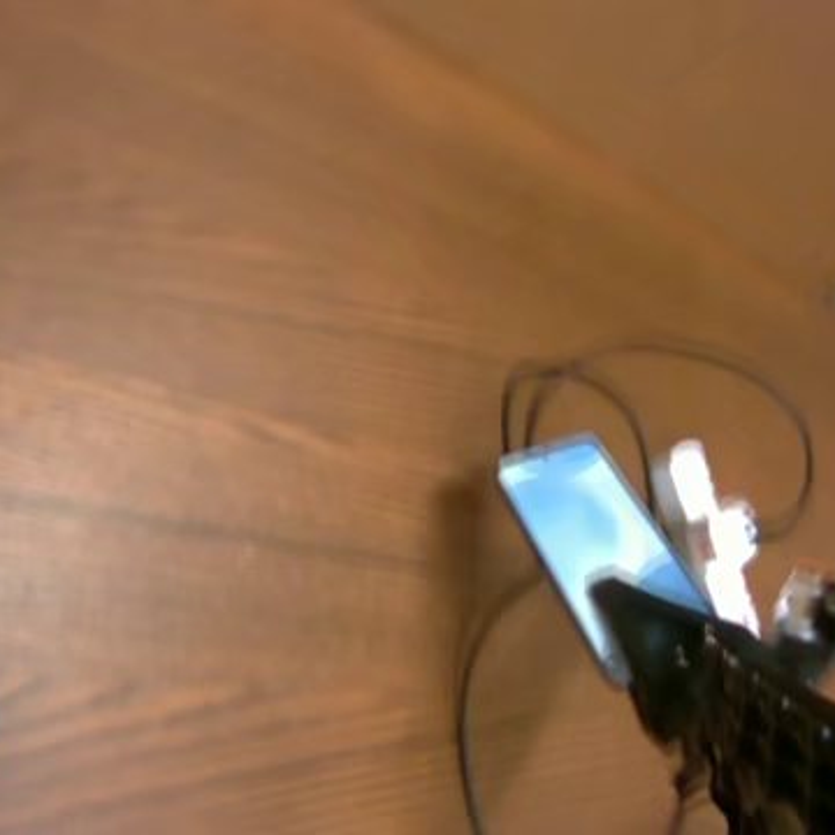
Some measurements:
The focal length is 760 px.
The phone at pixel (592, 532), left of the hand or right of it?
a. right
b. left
a
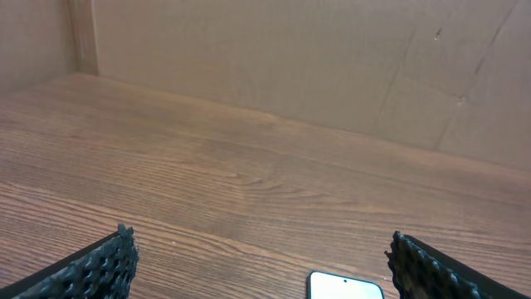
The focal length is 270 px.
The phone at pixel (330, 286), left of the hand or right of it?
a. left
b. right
b
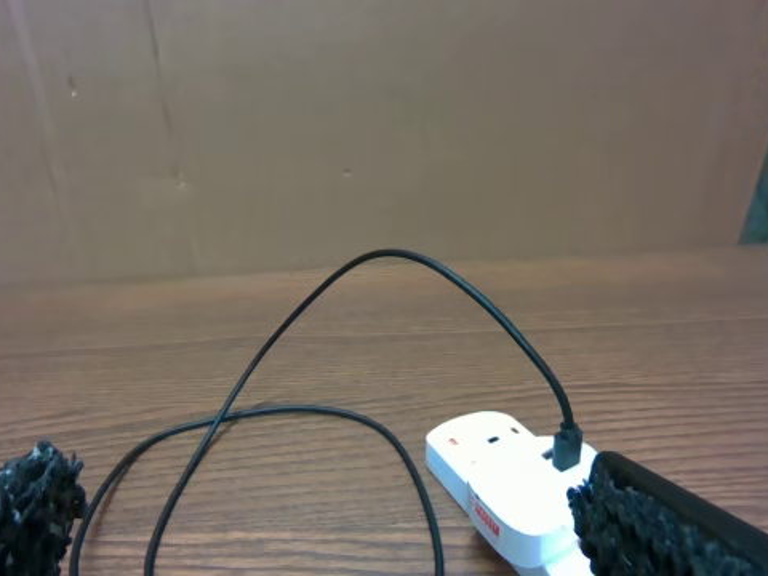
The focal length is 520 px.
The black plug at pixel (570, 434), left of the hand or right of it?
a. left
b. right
b
